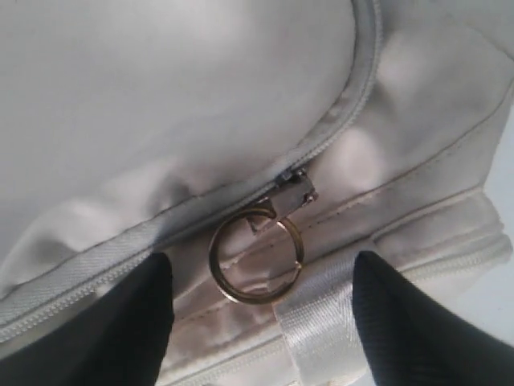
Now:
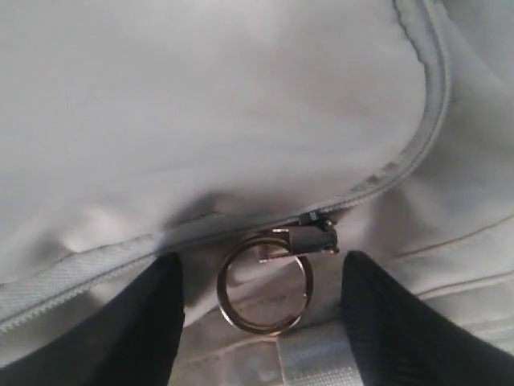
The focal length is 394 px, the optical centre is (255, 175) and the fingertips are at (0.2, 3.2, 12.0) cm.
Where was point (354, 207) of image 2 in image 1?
[322, 152]
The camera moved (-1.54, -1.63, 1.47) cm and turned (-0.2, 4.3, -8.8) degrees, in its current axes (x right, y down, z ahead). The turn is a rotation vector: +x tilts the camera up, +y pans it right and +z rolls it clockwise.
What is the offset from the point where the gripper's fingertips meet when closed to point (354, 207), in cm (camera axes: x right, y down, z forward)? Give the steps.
Same point in image 1: (322, 152)
Lens distortion: small
Corrected for the turn = (322, 152) rotated by (0.2, -4.3, 8.8) degrees = (295, 159)
Disparity in x = 295 − 354 = -59 px
Pixels from centre = 295 − 255 = 40 px
Depth = (focal length × move right − pixels from centre × move ahead) ÷ disparity = (394 × (-1.54) − 40 × 1.47) ÷ (-59) = (-606.76 − 58.8) ÷ (-59) = -665.56 ÷ (-59) = 11.3 cm
Right of the camera = (x − centre x) × depth ÷ focal length = (354 − 255) × 11.3 ÷ 394 = 2.8 cm
Down from the camera = (y − centre y) × depth ÷ focal length = (207 − 175) × 11.3 ÷ 394 = 0.9 cm
Offset = (right, down, depth) − fingertips = (2.8, 0.9, 11.3) − (0.2, 3.2, 12.0) = (2.6, -2.3, -0.7) cm
Between the fingers? no
